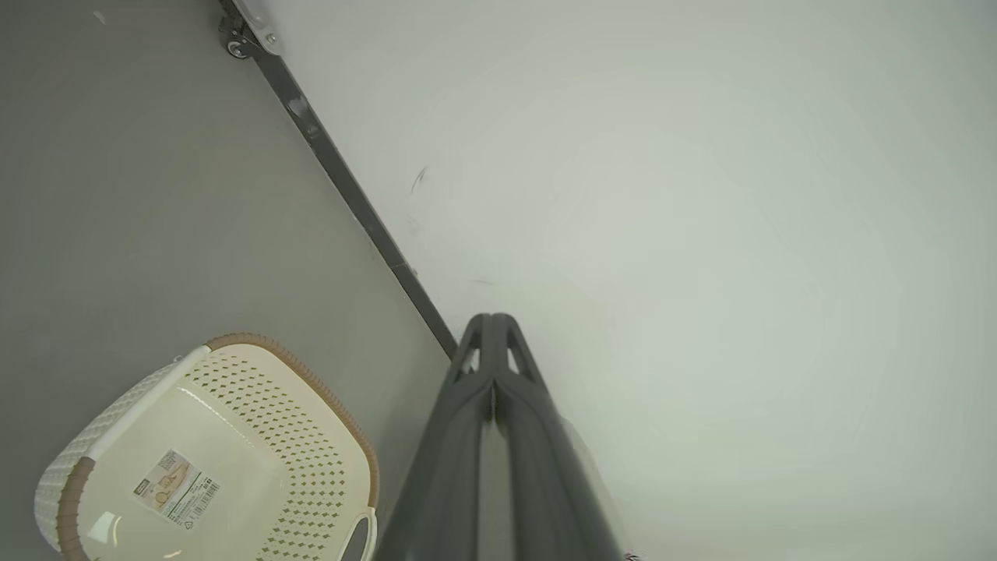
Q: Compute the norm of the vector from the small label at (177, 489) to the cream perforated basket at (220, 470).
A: The actual distance between the small label at (177, 489) and the cream perforated basket at (220, 470) is close to 0.051 meters.
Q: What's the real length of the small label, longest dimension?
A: The estimated length of the small label is 0.082 meters.
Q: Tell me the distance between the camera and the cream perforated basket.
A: The distance from the camera to the cream perforated basket comes out to 0.477 meters.
